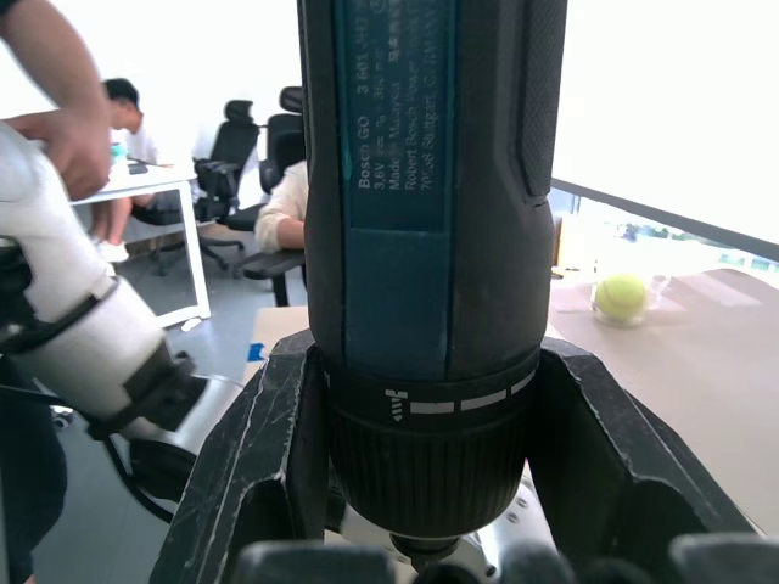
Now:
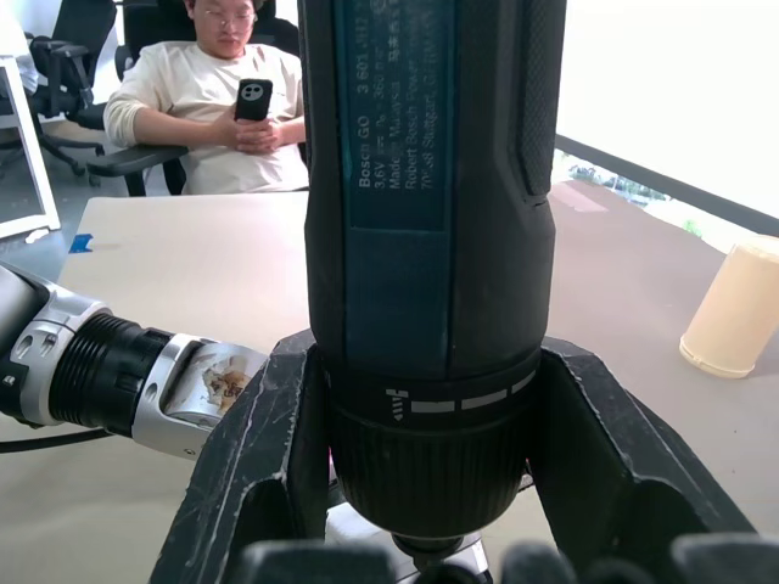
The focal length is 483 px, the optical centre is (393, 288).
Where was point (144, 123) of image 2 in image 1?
[286, 232]
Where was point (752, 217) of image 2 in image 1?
out of view
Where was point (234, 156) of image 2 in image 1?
hidden
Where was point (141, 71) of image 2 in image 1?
[285, 187]
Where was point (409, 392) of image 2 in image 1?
on the gripper
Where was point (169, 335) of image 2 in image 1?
hidden
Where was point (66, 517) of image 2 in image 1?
out of view
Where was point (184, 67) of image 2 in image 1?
hidden
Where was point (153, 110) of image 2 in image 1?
[294, 219]
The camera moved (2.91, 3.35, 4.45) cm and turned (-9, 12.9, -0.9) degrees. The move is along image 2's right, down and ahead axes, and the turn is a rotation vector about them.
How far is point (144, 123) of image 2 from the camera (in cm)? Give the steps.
In image 1: (286, 232)
Lens distortion: small
Without the rotation = (286, 232) rotated by (9, -12.9, 0.9) degrees = (159, 142)
Parallax in y = 142 - 123 = 19 px
Pixels from centre = 142 - 288 = -146 px
Depth = (focal length · move down - pixels from centre · move ahead) / parallax = (483 · 3.35 - (-146) · 4.45) / 19 = (1618.05 - (-649.7)) / 19 = 2267.75 / 19 = 119.4 cm
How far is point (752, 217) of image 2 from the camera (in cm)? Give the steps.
In image 1: out of view, so can't triangulate
Estimated depth ≈ 72.2 cm
